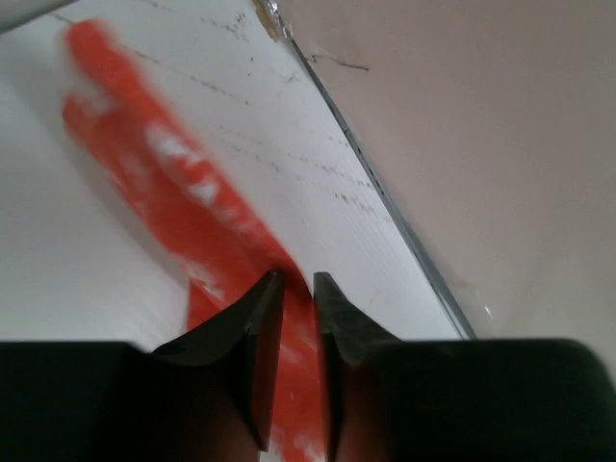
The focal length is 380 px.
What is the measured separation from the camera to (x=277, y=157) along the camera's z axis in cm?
28.7

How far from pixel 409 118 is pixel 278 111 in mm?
97

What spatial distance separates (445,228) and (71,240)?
10.84 inches

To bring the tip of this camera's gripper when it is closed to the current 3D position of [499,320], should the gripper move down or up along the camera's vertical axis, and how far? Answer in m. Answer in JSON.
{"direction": "down", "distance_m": 0.065}

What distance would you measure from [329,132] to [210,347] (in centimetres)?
25.9

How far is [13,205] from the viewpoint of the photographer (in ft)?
0.69

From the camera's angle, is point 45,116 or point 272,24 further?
point 272,24

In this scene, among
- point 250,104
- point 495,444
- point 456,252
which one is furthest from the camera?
point 456,252

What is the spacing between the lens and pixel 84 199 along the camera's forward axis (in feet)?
0.75

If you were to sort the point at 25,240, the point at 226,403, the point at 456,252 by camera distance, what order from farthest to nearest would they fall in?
1. the point at 456,252
2. the point at 25,240
3. the point at 226,403

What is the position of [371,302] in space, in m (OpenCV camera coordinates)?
(0.054, 0.059, 0.338)

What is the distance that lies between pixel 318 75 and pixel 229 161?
0.10 metres

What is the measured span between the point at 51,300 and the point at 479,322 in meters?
0.37

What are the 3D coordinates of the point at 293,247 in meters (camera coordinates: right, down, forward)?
(-0.014, 0.009, 0.298)

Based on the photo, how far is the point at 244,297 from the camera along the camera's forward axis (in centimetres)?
11.2

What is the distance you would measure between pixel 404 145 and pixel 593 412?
0.27 meters

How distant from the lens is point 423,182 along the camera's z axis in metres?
0.30

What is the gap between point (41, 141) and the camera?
0.21 m

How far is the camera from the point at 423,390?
3.1 centimetres

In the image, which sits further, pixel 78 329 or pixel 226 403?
pixel 78 329

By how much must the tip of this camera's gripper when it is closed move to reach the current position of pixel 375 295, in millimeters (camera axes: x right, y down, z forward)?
(65, 37, 191)

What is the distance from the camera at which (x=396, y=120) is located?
0.27 m

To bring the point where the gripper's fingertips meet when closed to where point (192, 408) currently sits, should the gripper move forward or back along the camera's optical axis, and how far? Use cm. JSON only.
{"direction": "back", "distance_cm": 9.6}

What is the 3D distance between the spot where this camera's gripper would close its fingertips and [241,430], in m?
0.08

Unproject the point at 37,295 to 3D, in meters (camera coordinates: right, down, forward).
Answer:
(-0.160, 0.034, 0.218)

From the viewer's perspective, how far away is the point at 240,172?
27.4cm

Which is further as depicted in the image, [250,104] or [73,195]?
[250,104]
